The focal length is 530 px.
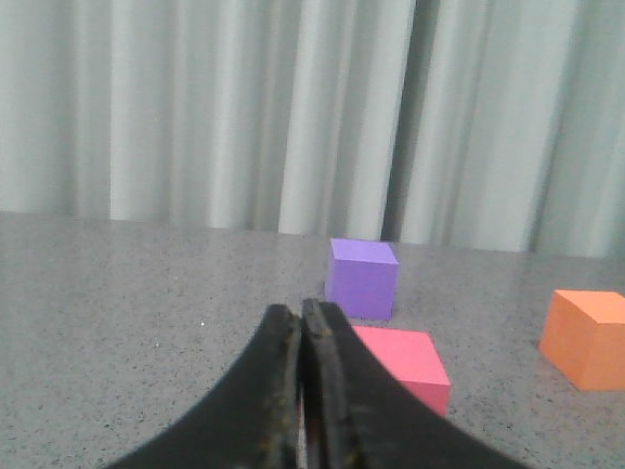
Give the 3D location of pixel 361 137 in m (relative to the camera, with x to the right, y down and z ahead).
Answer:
(0.064, -0.127, 0.694)

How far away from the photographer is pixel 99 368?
1.303ft

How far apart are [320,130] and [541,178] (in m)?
0.303

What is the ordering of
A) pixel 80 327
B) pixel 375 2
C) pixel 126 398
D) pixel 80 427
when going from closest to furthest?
pixel 80 427, pixel 126 398, pixel 80 327, pixel 375 2

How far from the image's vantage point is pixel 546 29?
2.175 feet

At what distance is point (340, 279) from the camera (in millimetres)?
502

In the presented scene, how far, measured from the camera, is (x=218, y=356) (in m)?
0.429

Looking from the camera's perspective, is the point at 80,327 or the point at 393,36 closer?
the point at 80,327

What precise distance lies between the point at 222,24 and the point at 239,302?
34.6 cm

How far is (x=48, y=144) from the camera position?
0.693 meters

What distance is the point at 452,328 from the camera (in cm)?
52.1

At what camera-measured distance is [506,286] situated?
63.8 cm

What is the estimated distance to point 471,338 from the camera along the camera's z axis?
50.7 cm

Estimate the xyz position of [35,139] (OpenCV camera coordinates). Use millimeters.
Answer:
(-357, -123, 682)

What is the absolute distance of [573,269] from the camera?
2.389 ft

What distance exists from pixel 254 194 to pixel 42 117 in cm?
28.8

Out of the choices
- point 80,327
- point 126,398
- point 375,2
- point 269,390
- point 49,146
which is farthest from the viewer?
point 49,146

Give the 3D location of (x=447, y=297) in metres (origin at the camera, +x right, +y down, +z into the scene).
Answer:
(0.147, 0.068, 0.588)

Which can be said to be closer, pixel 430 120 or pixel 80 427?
pixel 80 427

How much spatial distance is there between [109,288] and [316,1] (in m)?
0.400

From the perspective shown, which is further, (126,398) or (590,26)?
(590,26)

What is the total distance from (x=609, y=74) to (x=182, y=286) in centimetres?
60.8

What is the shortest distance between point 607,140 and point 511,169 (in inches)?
5.21
